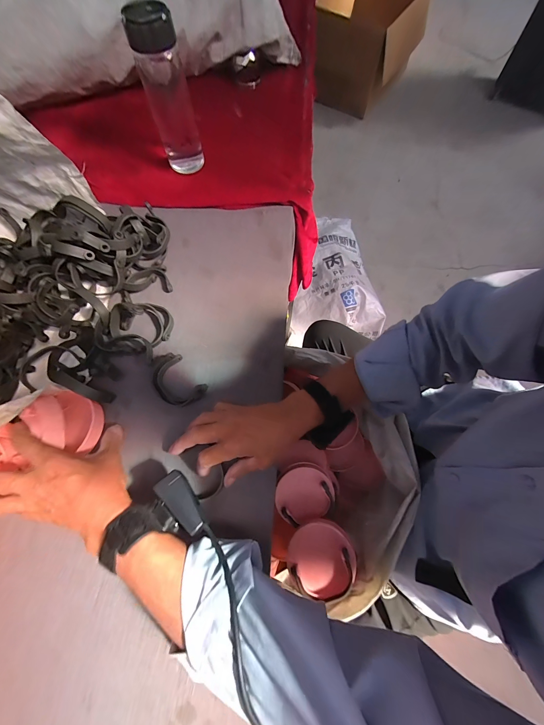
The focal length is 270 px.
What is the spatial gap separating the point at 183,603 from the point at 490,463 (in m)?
0.337

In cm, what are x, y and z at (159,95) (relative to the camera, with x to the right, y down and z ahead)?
(-19.2, -45.7, 47.9)

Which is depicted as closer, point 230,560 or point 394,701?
point 394,701

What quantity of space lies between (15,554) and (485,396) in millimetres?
718

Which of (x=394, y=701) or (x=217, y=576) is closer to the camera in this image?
(x=394, y=701)

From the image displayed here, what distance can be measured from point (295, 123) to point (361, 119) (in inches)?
84.47

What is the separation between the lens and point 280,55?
0.690 meters

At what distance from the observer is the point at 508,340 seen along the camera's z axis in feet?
0.871

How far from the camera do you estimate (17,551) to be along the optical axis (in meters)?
0.336

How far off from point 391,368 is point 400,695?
275 millimetres

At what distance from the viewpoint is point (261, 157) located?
1.830 feet

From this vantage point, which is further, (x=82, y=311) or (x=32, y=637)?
(x=82, y=311)

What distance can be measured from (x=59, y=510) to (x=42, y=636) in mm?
179

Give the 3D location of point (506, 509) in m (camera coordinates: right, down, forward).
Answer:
(0.221, 0.139, 0.251)

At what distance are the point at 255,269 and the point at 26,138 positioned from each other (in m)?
0.329

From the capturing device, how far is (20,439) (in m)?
0.306

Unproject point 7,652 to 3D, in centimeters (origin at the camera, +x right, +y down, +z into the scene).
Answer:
(-30.7, 33.7, 31.6)

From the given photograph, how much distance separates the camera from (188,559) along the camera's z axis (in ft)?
0.843

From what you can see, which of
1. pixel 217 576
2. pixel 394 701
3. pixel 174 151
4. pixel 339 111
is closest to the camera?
pixel 394 701

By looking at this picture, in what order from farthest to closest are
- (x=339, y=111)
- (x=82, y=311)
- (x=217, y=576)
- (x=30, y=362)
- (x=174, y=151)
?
(x=339, y=111) > (x=174, y=151) > (x=82, y=311) > (x=30, y=362) > (x=217, y=576)

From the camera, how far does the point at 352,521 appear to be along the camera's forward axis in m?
0.490

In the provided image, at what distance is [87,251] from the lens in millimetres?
410

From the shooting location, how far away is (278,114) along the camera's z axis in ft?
2.070
